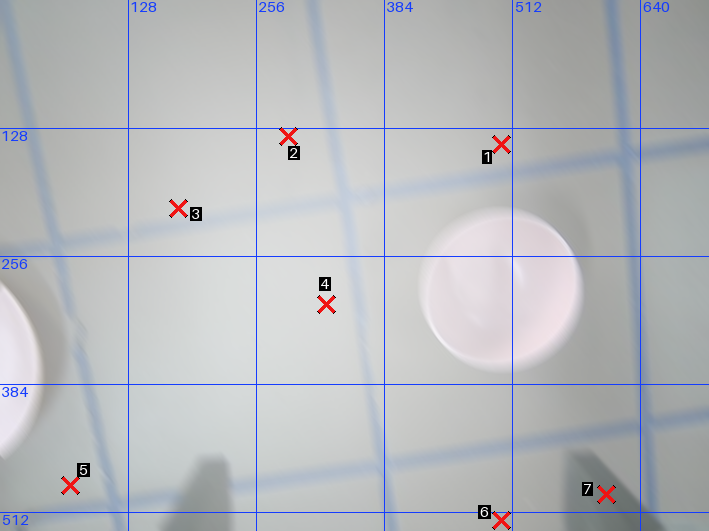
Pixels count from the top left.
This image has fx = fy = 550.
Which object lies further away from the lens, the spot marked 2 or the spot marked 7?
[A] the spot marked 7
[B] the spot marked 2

[B] the spot marked 2

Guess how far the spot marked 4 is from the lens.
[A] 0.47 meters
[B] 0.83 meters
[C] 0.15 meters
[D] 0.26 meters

[A] 0.47 meters

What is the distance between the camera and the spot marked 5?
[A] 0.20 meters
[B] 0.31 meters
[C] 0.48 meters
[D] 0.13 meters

[C] 0.48 meters

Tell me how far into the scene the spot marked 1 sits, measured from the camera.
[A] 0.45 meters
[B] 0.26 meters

[A] 0.45 meters

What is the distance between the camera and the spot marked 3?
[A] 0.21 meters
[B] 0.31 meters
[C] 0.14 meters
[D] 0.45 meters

[D] 0.45 meters

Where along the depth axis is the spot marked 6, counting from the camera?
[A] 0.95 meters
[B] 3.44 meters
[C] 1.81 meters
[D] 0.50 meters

[D] 0.50 meters

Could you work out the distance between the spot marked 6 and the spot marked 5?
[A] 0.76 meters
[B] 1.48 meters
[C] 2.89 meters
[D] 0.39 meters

[D] 0.39 meters

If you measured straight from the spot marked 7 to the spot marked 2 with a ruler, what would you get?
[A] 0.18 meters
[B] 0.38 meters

[B] 0.38 meters

